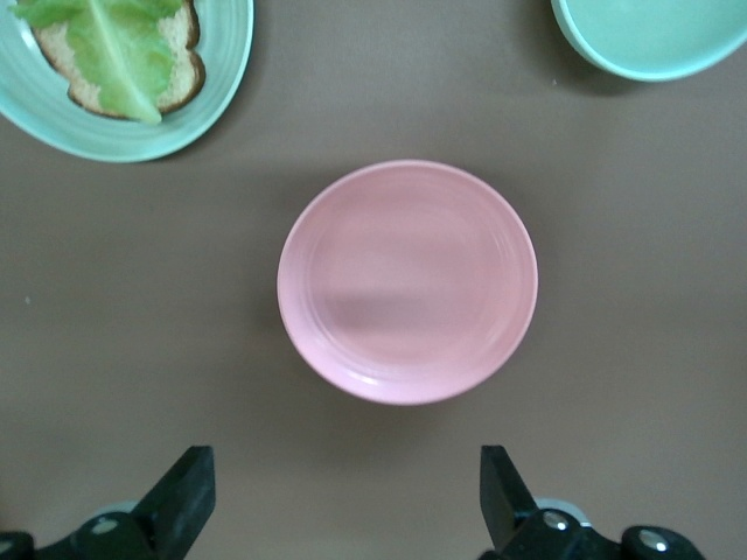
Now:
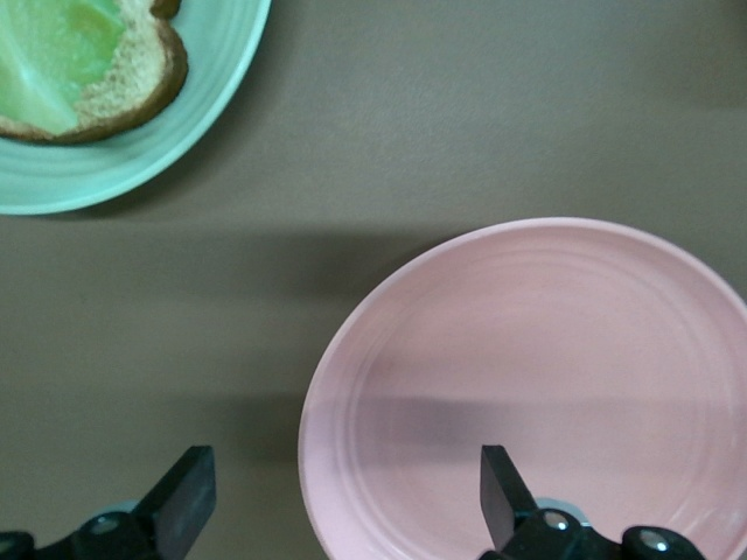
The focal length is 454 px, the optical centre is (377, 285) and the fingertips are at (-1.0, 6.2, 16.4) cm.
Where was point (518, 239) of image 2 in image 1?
[392, 173]
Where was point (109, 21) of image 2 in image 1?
[166, 58]
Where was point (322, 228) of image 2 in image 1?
[284, 168]
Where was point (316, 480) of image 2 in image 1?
[296, 325]
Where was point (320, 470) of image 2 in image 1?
[297, 319]
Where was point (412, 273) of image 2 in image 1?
[331, 194]
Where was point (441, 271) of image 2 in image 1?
[349, 193]
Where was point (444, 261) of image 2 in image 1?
[348, 188]
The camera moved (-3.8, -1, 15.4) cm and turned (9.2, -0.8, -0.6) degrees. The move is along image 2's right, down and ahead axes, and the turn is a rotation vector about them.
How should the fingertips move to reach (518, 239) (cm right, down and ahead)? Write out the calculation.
Same point in image 1: (392, 173)
Lens distortion: small
Corrected for the turn = (392, 173) rotated by (-9.2, 0.8, 0.6) degrees = (399, 248)
Disparity in x = 399 − 518 = -119 px
Pixels from centre = 399 − 377 = 22 px
Depth = (focal length × move right − pixels from centre × move ahead) / disparity = (454 × (-3.8) − 22 × 15.4) / (-119) = (-1725.2 − 338.8) / (-119) = -2064 / (-119) = 17.3 cm
Right of the camera = (x − centre x) × depth / focal length = (518 − 377) × 17.3 / 454 = 5.4 cm
Down from the camera = (y − centre y) × depth / focal length = (239 − 285) × 17.3 / 454 = -1.8 cm
Offset = (right, down, depth) − fingertips = (5.4, -1.8, 17.3) − (-1.0, 6.2, 16.4) = (6.4, -8.0, 0.9) cm
Would the fingertips close on that exact spot? no
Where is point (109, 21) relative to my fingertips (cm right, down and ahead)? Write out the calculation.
Same point in image 1: (166, 58)
Lens distortion: small
Corrected for the turn = (166, 58) rotated by (-9.2, 0.8, 0.6) degrees = (188, 142)
Disparity in y = 142 − 21 = 121 px
Pixels from centre = 142 − 285 = -143 px
Depth = (focal length × move down − pixels from centre × move ahead) / disparity = (454 × (-1) − (-143) × 15.4) / 121 = (-454 − (-2202.2)) / 121 = 1748.2 / 121 = 14.4 cm
Right of the camera ≈ -8.6 cm
Down from the camera ≈ -8.4 cm
Offset = (right, down, depth) − fingertips = (-8.6, -8.4, 14.4) − (-1.0, 6.2, 16.4) = (-7.6, -14.6, -2.0) cm
Would the fingertips close on that exact spot? no
